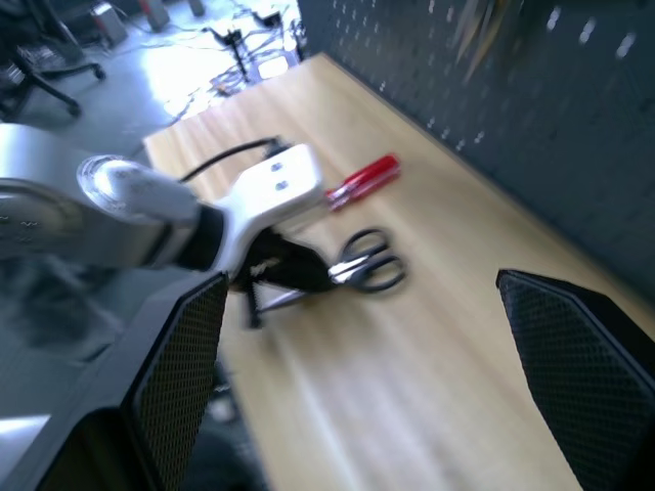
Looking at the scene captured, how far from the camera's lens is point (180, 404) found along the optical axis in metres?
0.073

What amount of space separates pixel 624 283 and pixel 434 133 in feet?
0.756

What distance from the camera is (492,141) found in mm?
357

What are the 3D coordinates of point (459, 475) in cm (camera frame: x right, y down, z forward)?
(8.7, 14.7, 25.6)

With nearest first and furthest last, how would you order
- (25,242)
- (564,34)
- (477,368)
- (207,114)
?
1. (25,242)
2. (564,34)
3. (477,368)
4. (207,114)

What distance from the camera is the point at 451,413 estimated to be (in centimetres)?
27.7

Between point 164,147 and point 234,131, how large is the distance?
101 mm

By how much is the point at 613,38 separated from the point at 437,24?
15.7 centimetres

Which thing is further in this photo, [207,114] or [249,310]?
[207,114]

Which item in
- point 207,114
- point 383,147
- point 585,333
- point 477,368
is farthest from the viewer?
point 207,114

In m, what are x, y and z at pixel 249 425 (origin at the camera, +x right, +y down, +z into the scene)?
(-0.055, 0.136, 0.304)

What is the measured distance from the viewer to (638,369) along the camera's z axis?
0.061 metres

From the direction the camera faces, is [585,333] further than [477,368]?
No

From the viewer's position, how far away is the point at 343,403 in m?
0.298

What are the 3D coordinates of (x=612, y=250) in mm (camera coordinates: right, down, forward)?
(216, 3, 297)

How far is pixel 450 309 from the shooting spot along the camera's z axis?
0.320m

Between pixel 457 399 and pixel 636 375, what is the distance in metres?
0.241

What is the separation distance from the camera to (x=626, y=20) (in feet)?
0.683

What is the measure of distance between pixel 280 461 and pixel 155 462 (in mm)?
250

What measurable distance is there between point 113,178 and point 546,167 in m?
0.307

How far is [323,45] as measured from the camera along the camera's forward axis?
597mm

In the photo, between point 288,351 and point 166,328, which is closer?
point 166,328

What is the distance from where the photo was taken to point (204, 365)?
8.5 centimetres
